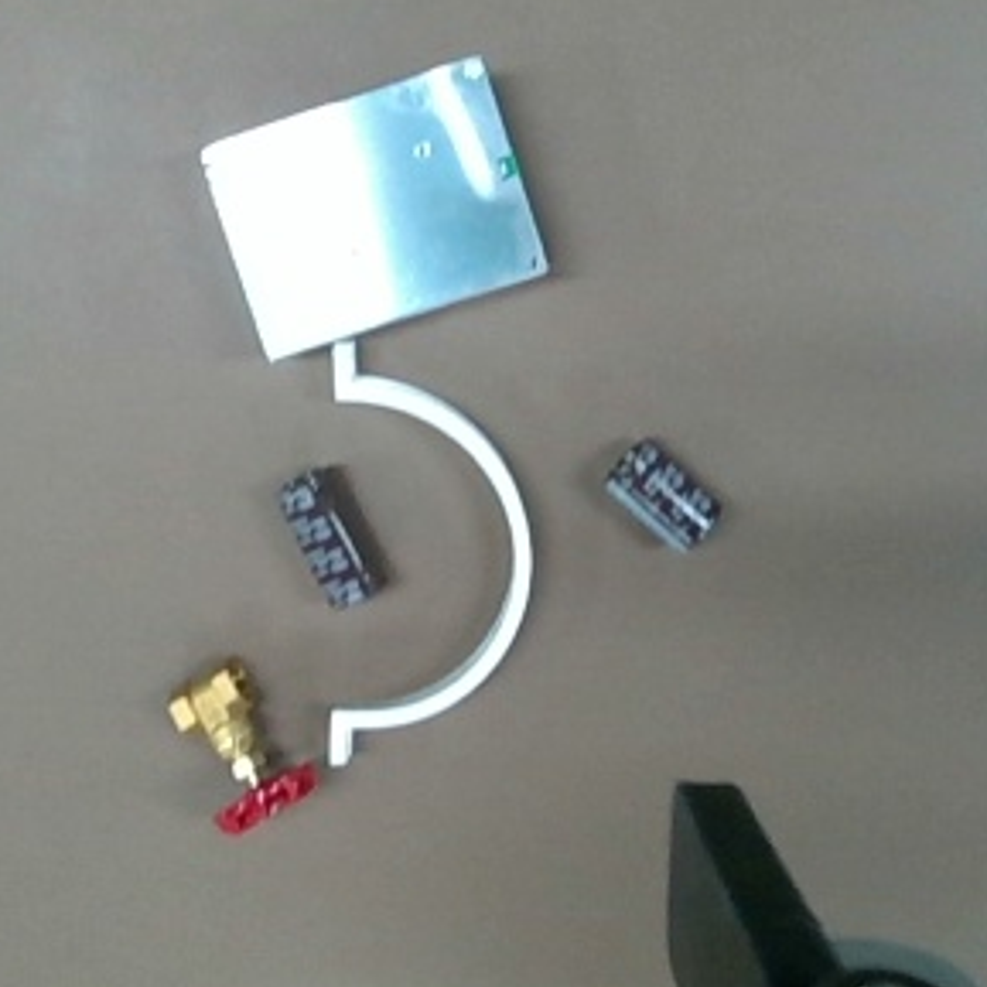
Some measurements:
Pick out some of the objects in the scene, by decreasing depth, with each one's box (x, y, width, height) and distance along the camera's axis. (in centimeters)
- brass valve: [167, 659, 151, 178], 62.3 cm
- white curved plastic part: [328, 338, 205, 430], 60.8 cm
- silver metal plate: [201, 58, 345, 301], 58.3 cm

